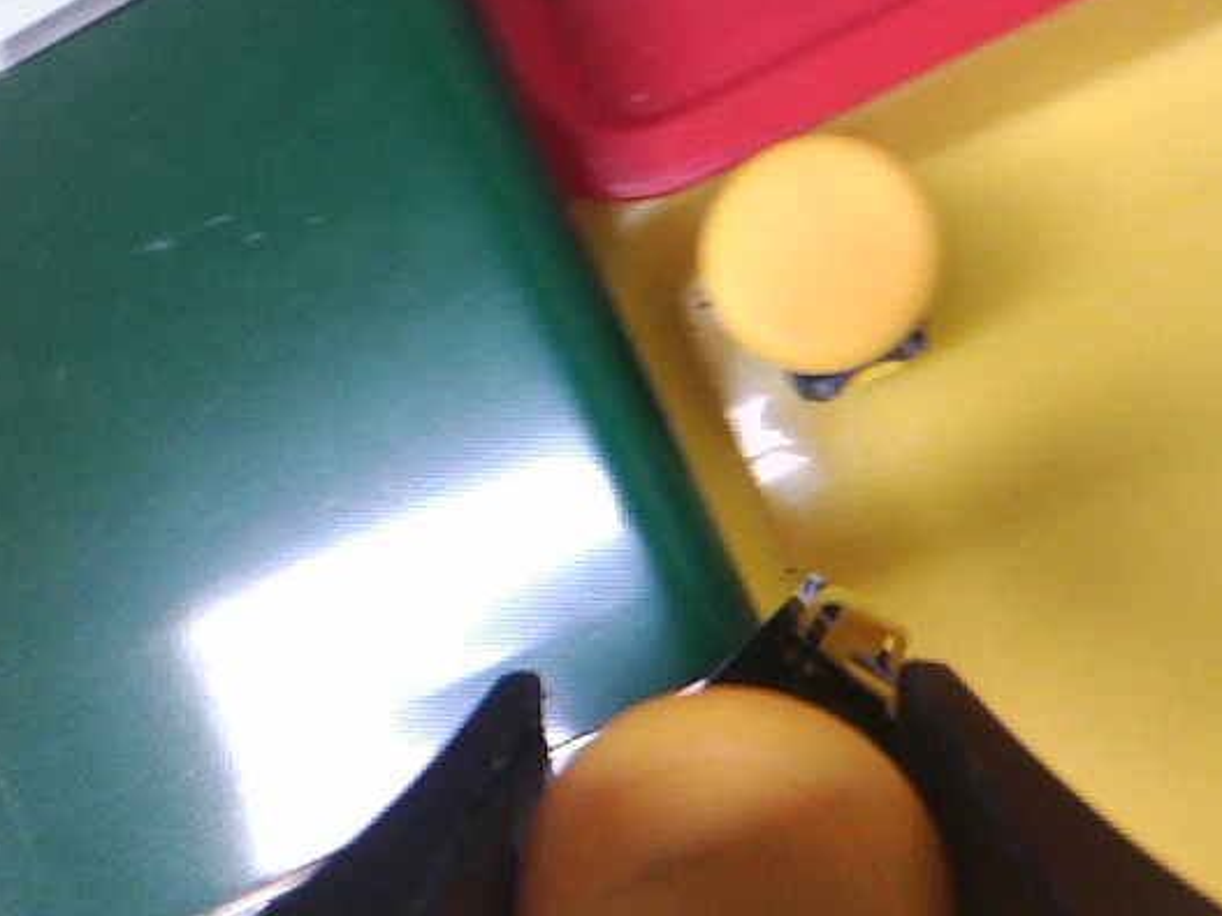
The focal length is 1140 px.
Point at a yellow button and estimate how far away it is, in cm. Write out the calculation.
Location: (819, 246)
Opposite edges: (699, 253), (937, 253)
Apparent size = 937 - 699 = 238 px
Real size: about 3.8 cm
Distance from the camera = focal length * real size / apparent size = 1140 * 3.8 / 238 = 18.2 cm
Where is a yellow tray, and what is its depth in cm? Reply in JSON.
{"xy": [1153, 495], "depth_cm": 25.2}
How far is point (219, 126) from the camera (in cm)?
20.0
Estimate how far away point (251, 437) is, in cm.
20.1
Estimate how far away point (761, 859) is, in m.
0.088
